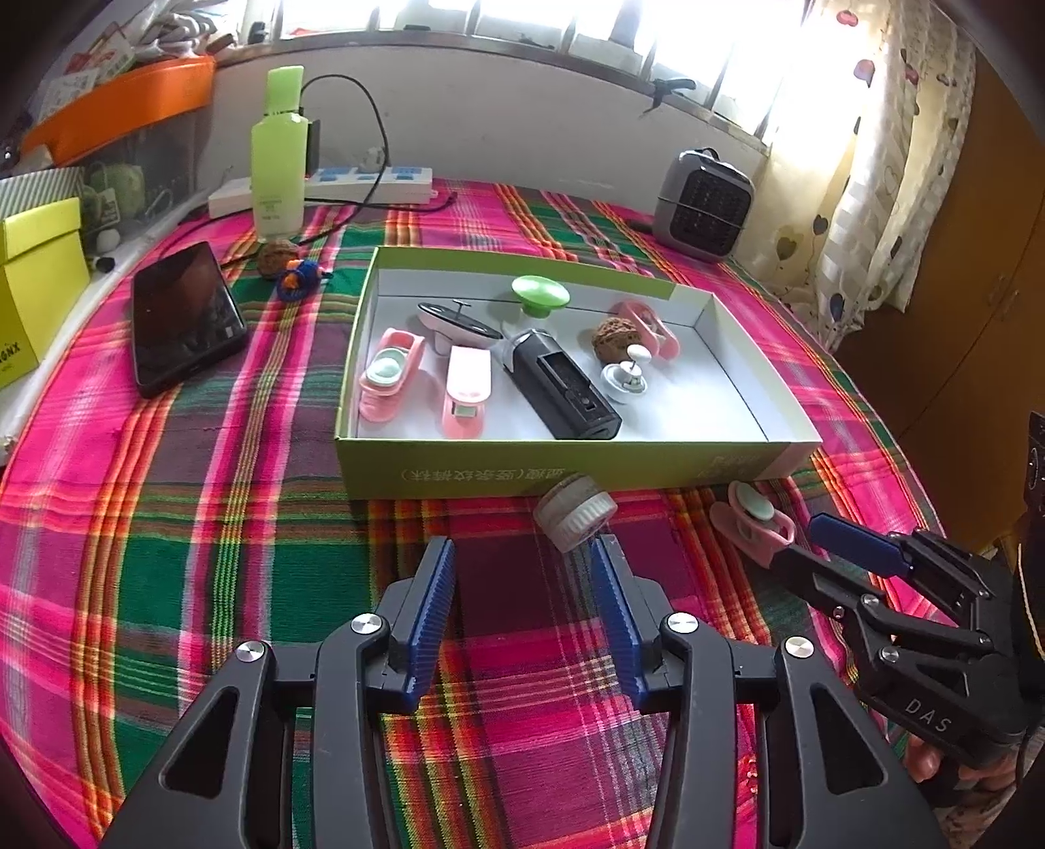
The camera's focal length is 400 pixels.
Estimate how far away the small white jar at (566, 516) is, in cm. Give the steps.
Real size ≈ 2.5 cm
Edges: (545, 534), (601, 488)
Size in the image = √((601 - 545)² + (534 - 488)²) = 72 px
Distance from the camera = focal length · real size / size in the image = 400 · 2.5 / 72 = 13.9 cm
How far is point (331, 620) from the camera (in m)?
0.11
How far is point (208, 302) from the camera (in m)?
0.18
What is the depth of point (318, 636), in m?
0.11
